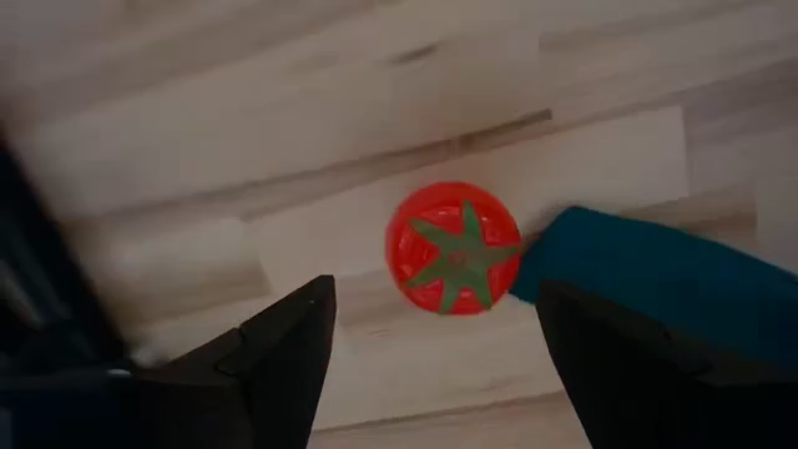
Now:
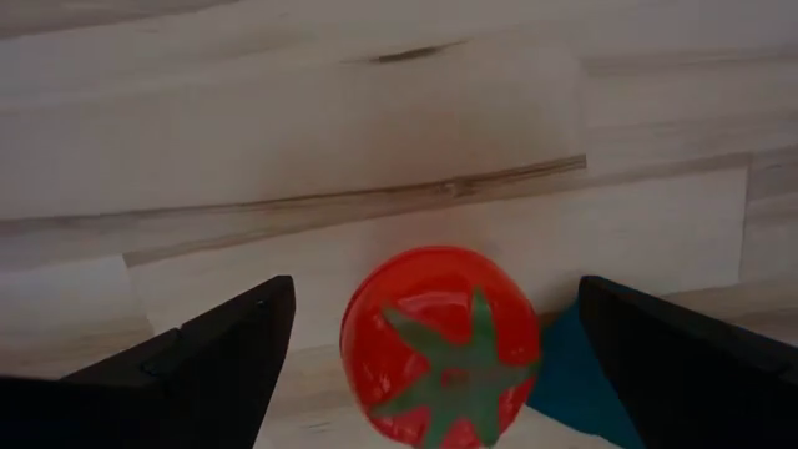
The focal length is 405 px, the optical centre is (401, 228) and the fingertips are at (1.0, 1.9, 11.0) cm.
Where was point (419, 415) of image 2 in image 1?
[435, 286]
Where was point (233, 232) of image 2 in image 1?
[314, 190]
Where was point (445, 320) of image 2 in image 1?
[447, 223]
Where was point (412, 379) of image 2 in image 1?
[428, 262]
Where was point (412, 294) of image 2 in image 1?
[426, 211]
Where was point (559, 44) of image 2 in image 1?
[519, 30]
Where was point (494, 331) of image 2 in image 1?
[479, 225]
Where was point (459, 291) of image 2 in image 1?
[455, 204]
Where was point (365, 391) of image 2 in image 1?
[401, 275]
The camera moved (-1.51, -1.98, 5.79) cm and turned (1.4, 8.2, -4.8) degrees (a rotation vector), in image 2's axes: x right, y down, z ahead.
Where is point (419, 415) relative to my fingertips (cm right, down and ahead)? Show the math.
Match in image 1: (435, 286)
Lens distortion: small
With the camera's turn undone = (435, 286) rotated by (-1.4, -8.2, 4.8) degrees = (372, 296)
Parallax in y = 296 - 415 = -119 px
Pixels from centre = 296 - 228 = 68 px
Depth = (focal length * move down - pixels from centre * move ahead) / parallax = (405 * (-1.98) - 68 * 5.79) / (-119) = (-801.9 - 393.72) / (-119) = -1195.62 / (-119) = 10.0 cm
Right of the camera = (x - centre x) * depth / focal length = (419 - 401) * 10.0 / 405 = 0.4 cm
Down from the camera = (y - centre y) * depth / focal length = (415 - 228) * 10.0 / 405 = 4.6 cm
From the fingertips = (right, down, depth) - fingertips = (0.4, 4.6, 10.0) - (1.0, 1.9, 11.0) = (-0.6, 2.7, -1.0) cm
Between the fingers? no
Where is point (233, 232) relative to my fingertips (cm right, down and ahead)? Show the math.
Match in image 1: (314, 190)
Lens distortion: small
With the camera's turn undone = (314, 190) rotated by (-1.4, -8.2, 4.8) degrees = (255, 189)
Parallax in y = 189 - 232 = -43 px
Pixels from centre = 189 - 228 = -39 px
Depth = (focal length * move down - pixels from centre * move ahead) / parallax = (405 * (-1.98) - (-39) * 5.79) / (-43) = (-801.9 - (-225.81)) / (-43) = -576.09 / (-43) = 13.4 cm
Right of the camera = (x - centre x) * depth / focal length = (233 - 401) * 13.4 / 405 = -5.6 cm
Down from the camera = (y - centre y) * depth / focal length = (232 - 228) * 13.4 / 405 = 0.1 cm
From the fingertips = (right, down, depth) - fingertips = (-5.6, 0.1, 13.4) - (1.0, 1.9, 11.0) = (-6.6, -1.8, 2.4) cm
Between the fingers? no
